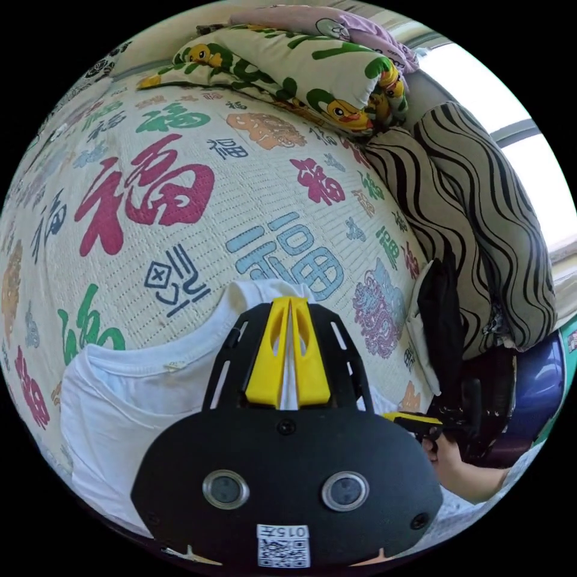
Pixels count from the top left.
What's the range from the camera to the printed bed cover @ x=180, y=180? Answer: Roughly 6.4in
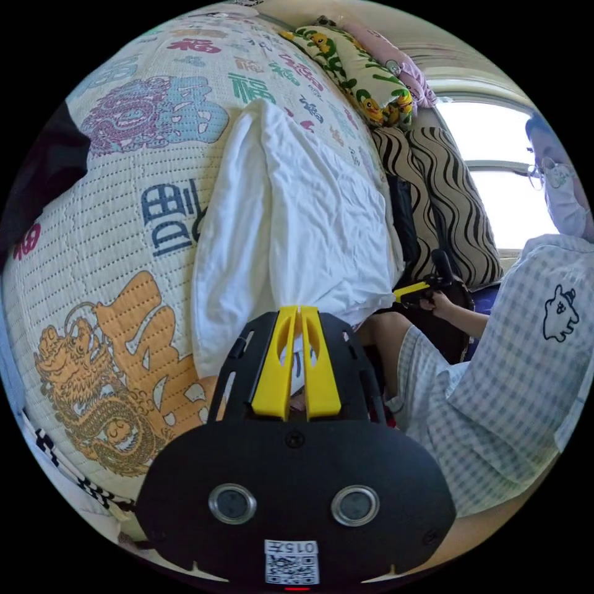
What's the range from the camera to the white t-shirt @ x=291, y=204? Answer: Roughly 7.4in
